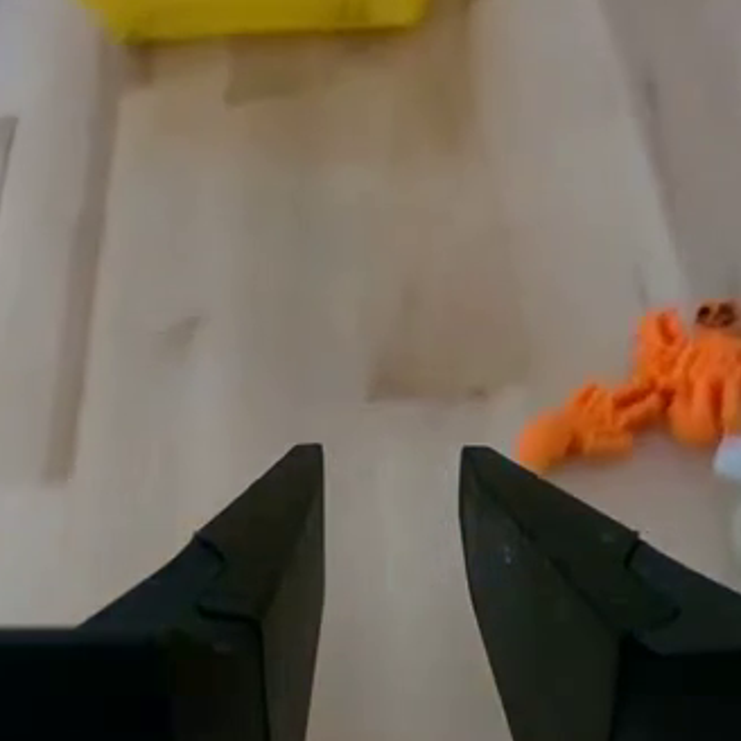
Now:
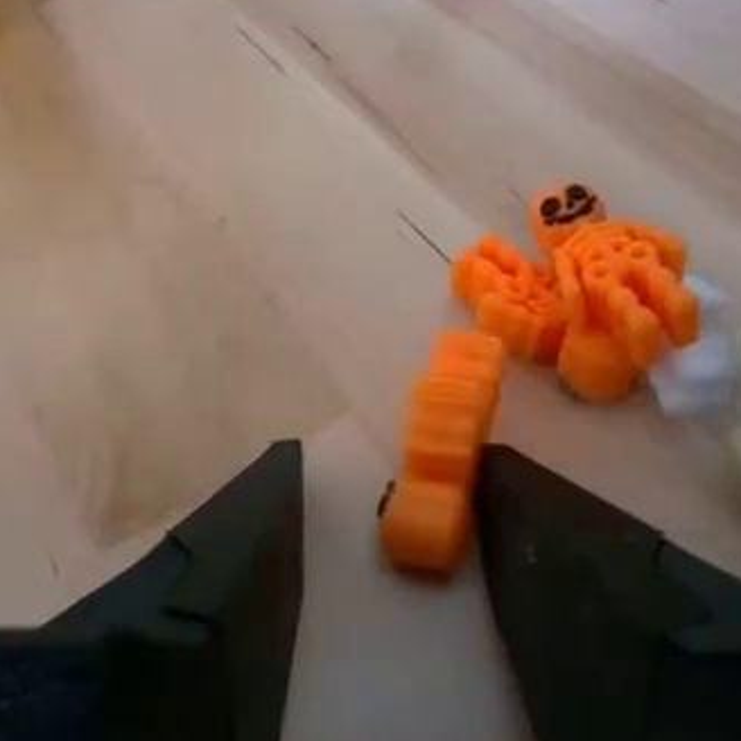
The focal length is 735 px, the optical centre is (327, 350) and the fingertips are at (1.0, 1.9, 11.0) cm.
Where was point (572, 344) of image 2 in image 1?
[673, 405]
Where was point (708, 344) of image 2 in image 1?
out of view
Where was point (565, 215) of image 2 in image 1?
[710, 323]
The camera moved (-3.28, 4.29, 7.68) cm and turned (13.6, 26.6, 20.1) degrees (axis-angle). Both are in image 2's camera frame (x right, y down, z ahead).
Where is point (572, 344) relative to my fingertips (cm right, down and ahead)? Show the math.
In image 1: (673, 405)
Lens distortion: small
Without the rotation = (673, 405) rotated by (-13.6, -26.6, -20.1) degrees = (346, 513)
Disparity in x = 346 - 572 = -226 px
Pixels from centre = 346 - 327 = 19 px
Depth = (focal length × move right - pixels from centre × move ahead) / disparity = (735 × (-3.28) - 19 × 7.68) / (-226) = (-2410.8 - 145.92) / (-226) = -2556.72 / (-226) = 11.3 cm
Right of the camera = (x - centre x) × depth / focal length = (572 - 327) × 11.3 / 735 = 3.8 cm
Down from the camera = (y - centre y) × depth / focal length = (344 - 350) × 11.3 / 735 = -0.1 cm
From the fingertips = (right, down, depth) - fingertips = (3.8, -0.1, 11.3) - (1.0, 1.9, 11.0) = (2.8, -2.0, 0.3) cm
Between the fingers? maybe
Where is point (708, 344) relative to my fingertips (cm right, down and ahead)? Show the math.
In image 1: out of view, so can't triangulate
Depth ≈ 10.7 cm
Right of the camera = (x - centre x) × depth / focal length = (708 - 327) × 10.7 / 735 = 5.5 cm
Down from the camera = (y - centre y) × depth / focal length = (344 - 350) × 10.7 / 735 = -0.1 cm
From the fingertips = (right, down, depth) - fingertips = (5.5, -0.1, 10.7) - (1.0, 1.9, 11.0) = (4.5, -2.0, -0.3) cm
Between the fingers? no
